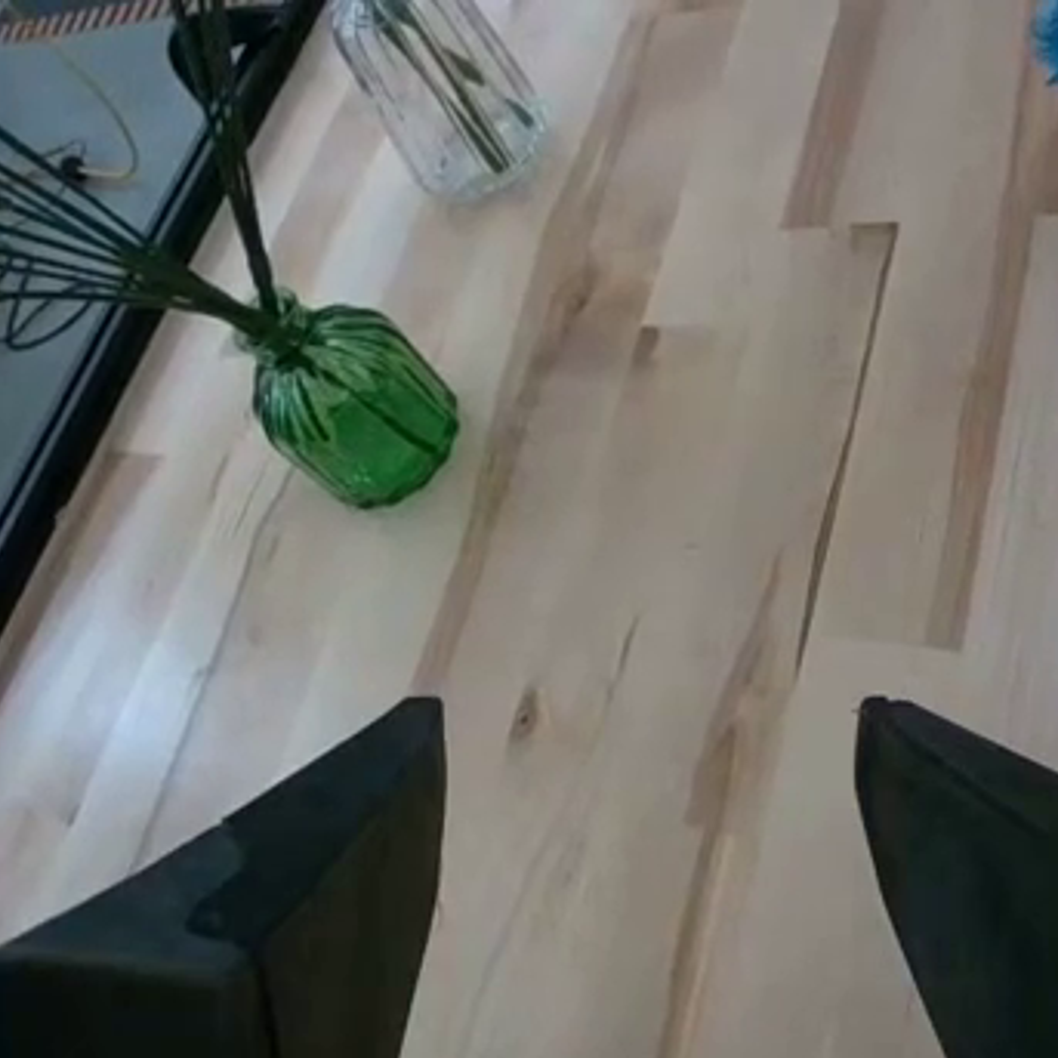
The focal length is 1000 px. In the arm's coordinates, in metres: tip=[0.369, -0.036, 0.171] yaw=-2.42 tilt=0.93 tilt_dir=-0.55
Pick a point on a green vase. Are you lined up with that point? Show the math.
Green vase: pixel (353, 399)
Going straight down, the gripper lands at: (865, 963)
Offset right in the picture: about -0.148 m
Offset up in the picture: about 0.194 m
Picture right, in the arm's axes = (cos(yaw), sin(yaw)) = (cos(-2.42), sin(-2.42)) = (-0.751, -0.661)
Picture up, in the arm's axes = (-sin(yaw), cos(yaw)) = (0.661, -0.751)
Move = offset right * picture right + offset up * picture up = -0.148 * (-0.751, -0.661) + 0.194 * (0.661, -0.751) = (0.239, -0.048) m
Goal = tip + move = (0.369, -0.036) + (0.239, -0.048) = (0.608, -0.084) m
Distance to move = sqrt(0.239^2 + (-0.048)^2) = 0.244 m
Lined up (within 0.02 m)? 0.244 >= 0.02, so no
